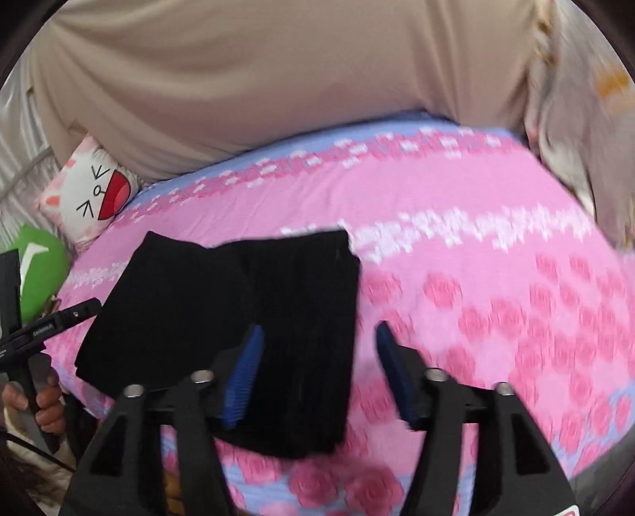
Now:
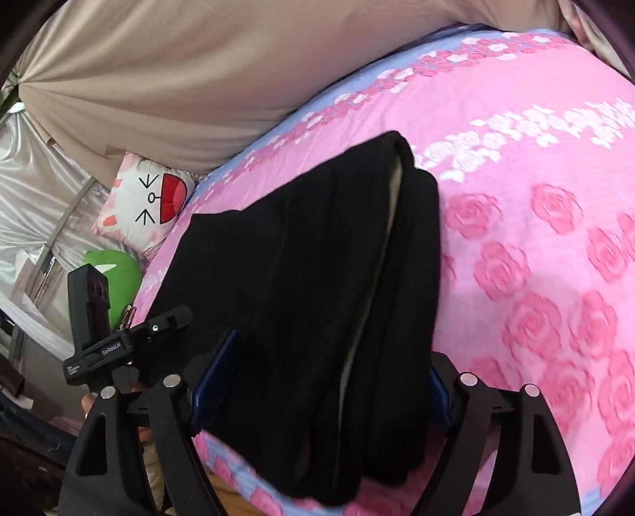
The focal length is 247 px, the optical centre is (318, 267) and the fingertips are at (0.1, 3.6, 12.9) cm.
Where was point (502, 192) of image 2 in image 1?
[405, 275]
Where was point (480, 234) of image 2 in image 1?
[383, 302]
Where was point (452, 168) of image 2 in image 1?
[374, 251]
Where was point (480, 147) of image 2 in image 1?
[399, 238]
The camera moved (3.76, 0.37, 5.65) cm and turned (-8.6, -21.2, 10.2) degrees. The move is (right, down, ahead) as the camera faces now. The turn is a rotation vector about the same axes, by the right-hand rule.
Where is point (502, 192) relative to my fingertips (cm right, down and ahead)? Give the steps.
Same point in image 1: (405, 275)
Lens distortion: too large to triangulate
Depth ≈ 11.6 cm
Right of the camera ≈ 11.4 cm
Down from the camera ≈ -4.7 cm
From the fingertips = (right, down, depth) − fingertips = (11.4, -4.7, 11.6) − (0.1, 3.6, 12.9) = (11.3, -8.3, -1.3) cm
Between the fingers? no
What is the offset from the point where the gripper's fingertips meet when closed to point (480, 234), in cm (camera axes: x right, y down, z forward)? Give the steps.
Same point in image 1: (383, 302)
Lens distortion: too large to triangulate
Depth ≈ 11.6 cm
Right of the camera ≈ 9.0 cm
Down from the camera ≈ -1.9 cm
From the fingertips = (right, down, depth) − fingertips = (9.0, -1.9, 11.6) − (0.1, 3.6, 12.9) = (8.9, -5.5, -1.3) cm
Between the fingers? no
